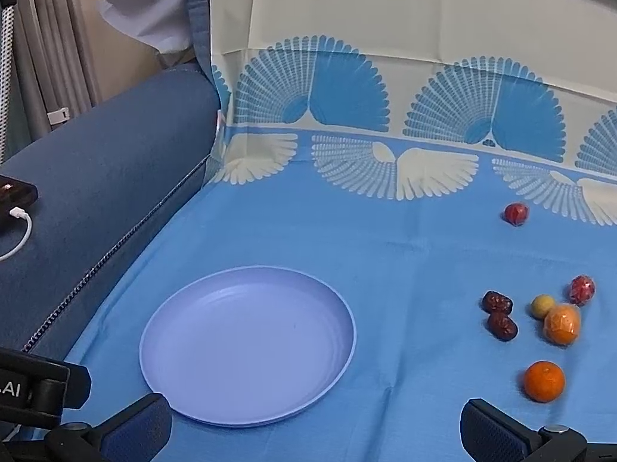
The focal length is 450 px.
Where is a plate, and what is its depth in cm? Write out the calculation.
Position in the image: (245, 346)
Edge pixels: (141, 367), (355, 325)
Size in pixels = √((355 - 141)² + (367 - 325)²) = 218 px
Actual size ≈ 19.6 cm
Distance from the camera = focal length × actual size / size in pixels = 450 × 19.6 / 218 = 40.5 cm
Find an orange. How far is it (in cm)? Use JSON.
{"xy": [543, 381], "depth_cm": 33.9}
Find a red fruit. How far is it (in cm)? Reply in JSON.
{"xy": [517, 212], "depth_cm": 53.6}
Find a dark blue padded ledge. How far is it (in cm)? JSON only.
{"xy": [123, 166], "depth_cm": 49.6}
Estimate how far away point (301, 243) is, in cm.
54.7
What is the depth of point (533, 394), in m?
0.345
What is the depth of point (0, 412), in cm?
11.0
